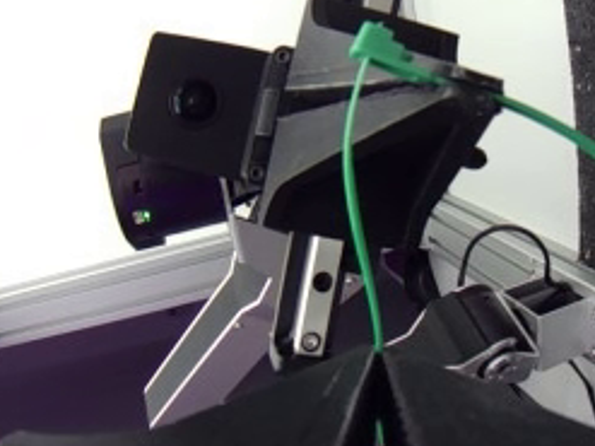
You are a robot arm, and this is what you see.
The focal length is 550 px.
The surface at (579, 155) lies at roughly 43 centimetres from the camera.
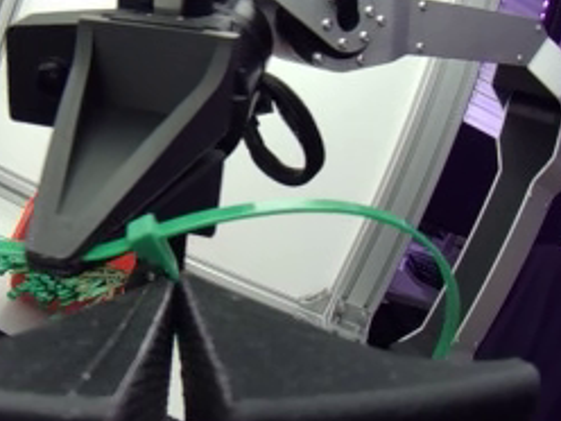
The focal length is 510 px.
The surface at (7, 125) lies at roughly 80 centimetres from the camera.
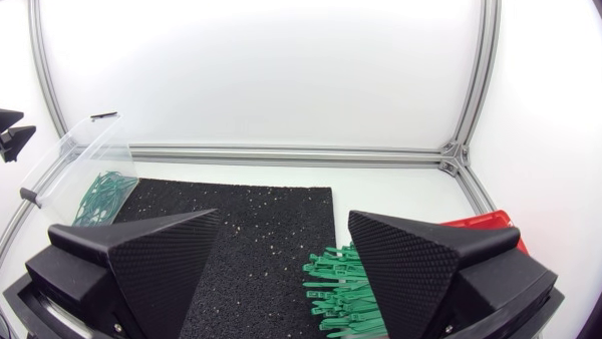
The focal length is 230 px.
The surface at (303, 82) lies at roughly 46 centimetres from the camera.
